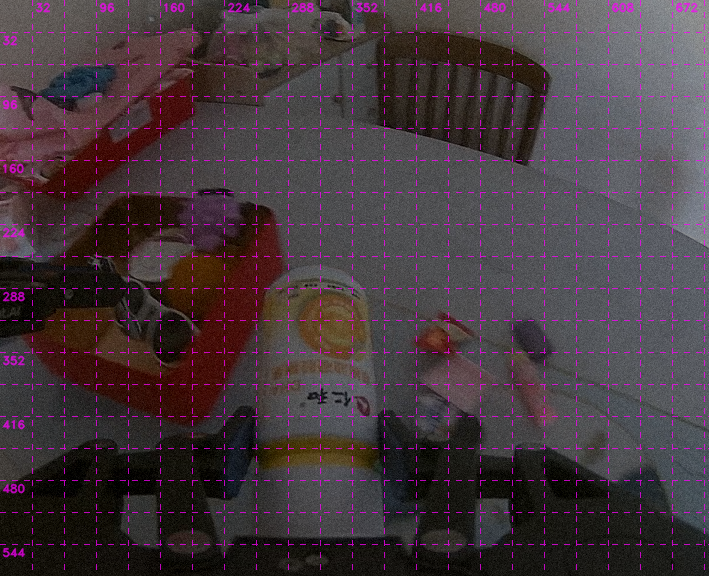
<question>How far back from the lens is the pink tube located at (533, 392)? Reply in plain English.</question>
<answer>The pink tube located at (533, 392) lies at roughly 28.9 cm from the camera.</answer>
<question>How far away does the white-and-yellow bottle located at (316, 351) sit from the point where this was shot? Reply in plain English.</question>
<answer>The camera is separated from the white-and-yellow bottle located at (316, 351) by 13.3 cm.</answer>
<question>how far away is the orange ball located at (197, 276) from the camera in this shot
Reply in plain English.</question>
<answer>Seen from the camera, the orange ball located at (197, 276) lies at a depth of 31.1 cm.</answer>
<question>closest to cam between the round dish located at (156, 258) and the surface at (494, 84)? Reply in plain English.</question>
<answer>Measured from the camera, the closer of the round dish located at (156, 258) and the surface at (494, 84) is the round dish located at (156, 258).</answer>
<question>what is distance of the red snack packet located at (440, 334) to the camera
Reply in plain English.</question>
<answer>The estimated depth of the red snack packet located at (440, 334) from the camera is 31.5 cm.</answer>
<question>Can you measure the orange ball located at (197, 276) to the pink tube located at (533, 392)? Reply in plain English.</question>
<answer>The 3D distance between the orange ball located at (197, 276) and the pink tube located at (533, 392) comes to 26.4 cm.</answer>
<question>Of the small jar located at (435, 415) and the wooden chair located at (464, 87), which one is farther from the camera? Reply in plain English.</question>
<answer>Of the wooden chair located at (464, 87) and the small jar located at (435, 415), the more remote from the camera is the wooden chair.</answer>
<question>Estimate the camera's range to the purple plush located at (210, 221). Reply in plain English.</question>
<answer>Measured from the camera, the purple plush located at (210, 221) is 32.7 cm away.</answer>
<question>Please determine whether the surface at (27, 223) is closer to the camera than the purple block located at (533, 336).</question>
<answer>nope</answer>
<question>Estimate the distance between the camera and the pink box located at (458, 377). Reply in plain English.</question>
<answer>The z-distance from the camera to the pink box located at (458, 377) is 29.7 cm.</answer>
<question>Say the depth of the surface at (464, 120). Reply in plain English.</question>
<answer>From the look of it, the surface at (464, 120) is 109.0 cm from the camera.</answer>
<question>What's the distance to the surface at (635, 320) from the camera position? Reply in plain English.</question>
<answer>The distance from the camera to the surface at (635, 320) is 34.9 cm.</answer>
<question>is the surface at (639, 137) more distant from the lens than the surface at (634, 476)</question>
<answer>yep</answer>
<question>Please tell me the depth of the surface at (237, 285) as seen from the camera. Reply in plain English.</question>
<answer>The estimated depth of the surface at (237, 285) from the camera is 30.1 cm.</answer>
